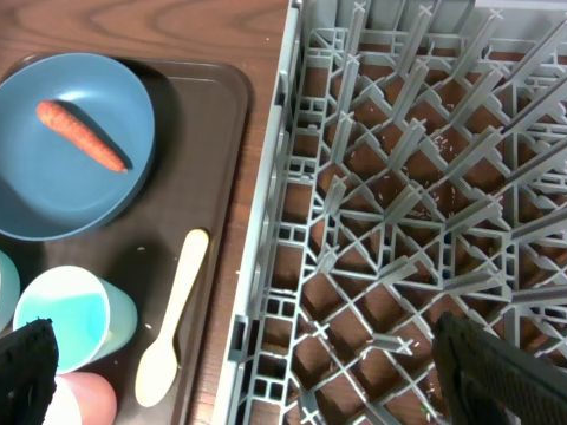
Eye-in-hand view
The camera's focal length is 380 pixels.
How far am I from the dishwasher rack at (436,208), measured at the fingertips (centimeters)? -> 30.4 cm
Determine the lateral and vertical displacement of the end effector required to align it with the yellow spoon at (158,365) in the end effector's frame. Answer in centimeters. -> left 7.1 cm, down 19.4 cm
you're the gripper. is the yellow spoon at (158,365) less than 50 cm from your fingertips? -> yes
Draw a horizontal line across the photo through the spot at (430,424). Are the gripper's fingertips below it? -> no
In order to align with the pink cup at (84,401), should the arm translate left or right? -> left
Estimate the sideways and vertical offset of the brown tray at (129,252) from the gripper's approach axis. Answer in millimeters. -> left 108 mm, down 123 mm
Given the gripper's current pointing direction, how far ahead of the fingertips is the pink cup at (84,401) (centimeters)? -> 13.3 cm
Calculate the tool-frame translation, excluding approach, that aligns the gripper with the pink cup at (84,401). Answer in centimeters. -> left 11.9 cm, down 18.6 cm
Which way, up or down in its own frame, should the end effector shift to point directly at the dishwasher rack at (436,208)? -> down
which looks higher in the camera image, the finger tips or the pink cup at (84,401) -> the finger tips
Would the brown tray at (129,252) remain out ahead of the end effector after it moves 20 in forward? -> no
